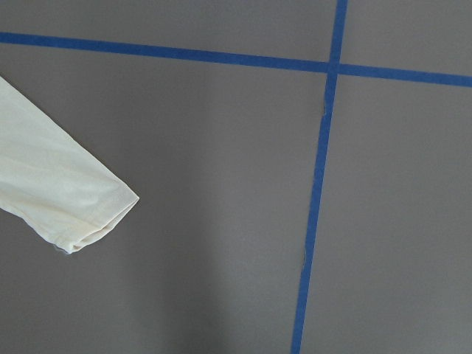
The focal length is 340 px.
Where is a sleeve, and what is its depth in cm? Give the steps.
Pixel: (54, 184)
Opposite edges: (7, 210), (70, 137)
Span in pixels = √((70 - 7)² + (210 - 137)²) = 96 px
Actual span ≈ 10.2 cm
Distance from the camera = focal length × actual span / span in pixels = 340 × 10.2 / 96 = 36.1 cm
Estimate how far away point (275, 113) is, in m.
0.33
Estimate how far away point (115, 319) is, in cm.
36.9
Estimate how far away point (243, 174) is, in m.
0.34
